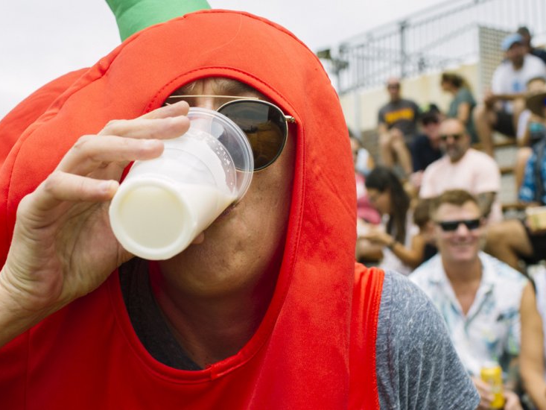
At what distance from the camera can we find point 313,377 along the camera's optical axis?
1.44m

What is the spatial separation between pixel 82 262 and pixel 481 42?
517 inches

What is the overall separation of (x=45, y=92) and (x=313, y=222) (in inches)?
29.7

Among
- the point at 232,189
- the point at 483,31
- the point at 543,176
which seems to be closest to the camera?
the point at 232,189

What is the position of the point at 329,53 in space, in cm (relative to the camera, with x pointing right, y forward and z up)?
(129, 1571, 346)

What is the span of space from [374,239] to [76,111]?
14.4 ft

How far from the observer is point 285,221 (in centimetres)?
160

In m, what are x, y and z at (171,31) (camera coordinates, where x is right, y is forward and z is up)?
(-0.23, 1.57, 0.40)

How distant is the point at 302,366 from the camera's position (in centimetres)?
144

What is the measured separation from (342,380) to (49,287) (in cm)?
64

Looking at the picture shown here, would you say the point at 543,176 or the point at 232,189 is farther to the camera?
the point at 543,176

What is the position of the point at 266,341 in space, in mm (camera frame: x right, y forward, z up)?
(-15, 1528, -302)

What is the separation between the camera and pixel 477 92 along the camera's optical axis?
13.2m

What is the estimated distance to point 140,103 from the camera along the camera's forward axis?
1.48m

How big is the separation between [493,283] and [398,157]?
570cm

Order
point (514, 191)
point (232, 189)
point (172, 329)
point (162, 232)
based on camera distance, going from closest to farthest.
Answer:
point (162, 232), point (232, 189), point (172, 329), point (514, 191)

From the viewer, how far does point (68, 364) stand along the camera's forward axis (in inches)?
60.1

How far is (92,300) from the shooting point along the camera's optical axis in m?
1.55

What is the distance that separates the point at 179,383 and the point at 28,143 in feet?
2.01

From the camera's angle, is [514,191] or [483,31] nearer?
[514,191]

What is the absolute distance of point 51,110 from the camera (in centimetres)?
155

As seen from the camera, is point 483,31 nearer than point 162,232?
No

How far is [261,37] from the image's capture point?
5.16ft
